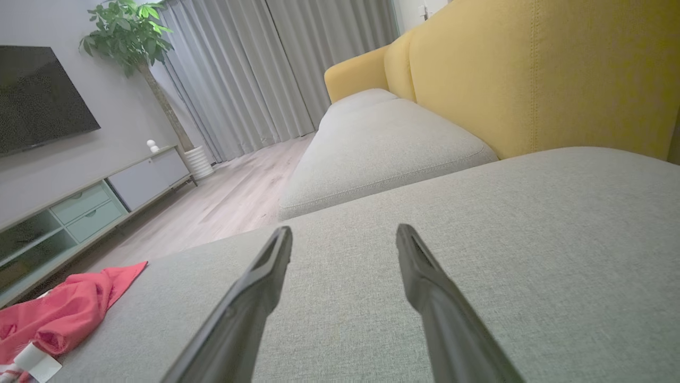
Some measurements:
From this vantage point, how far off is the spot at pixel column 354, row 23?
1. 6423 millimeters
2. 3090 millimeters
2. 3090 millimeters
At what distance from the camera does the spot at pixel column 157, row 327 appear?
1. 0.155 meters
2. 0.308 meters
2. 0.308 meters
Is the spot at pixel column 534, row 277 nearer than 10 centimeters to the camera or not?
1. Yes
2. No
2. No
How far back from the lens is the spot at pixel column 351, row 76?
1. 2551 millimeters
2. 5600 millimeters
1. 2551 millimeters
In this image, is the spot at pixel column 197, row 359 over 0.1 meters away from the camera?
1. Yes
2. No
2. No
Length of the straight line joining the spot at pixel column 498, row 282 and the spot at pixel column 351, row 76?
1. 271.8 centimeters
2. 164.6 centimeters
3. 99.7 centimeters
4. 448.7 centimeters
1. 271.8 centimeters
